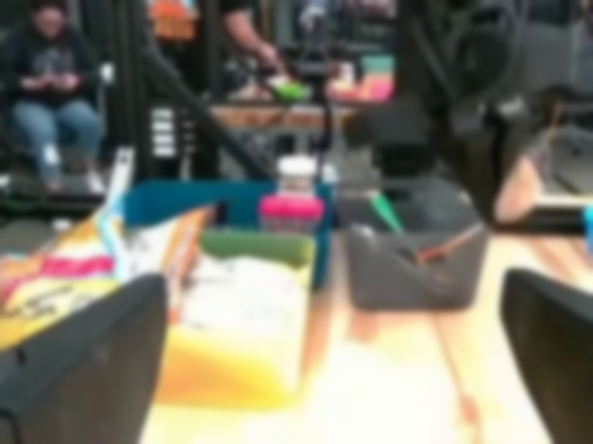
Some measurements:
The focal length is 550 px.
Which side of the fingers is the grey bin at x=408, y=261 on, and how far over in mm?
Approximately 90 millimetres to the right.
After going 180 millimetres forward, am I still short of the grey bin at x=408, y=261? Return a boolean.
True
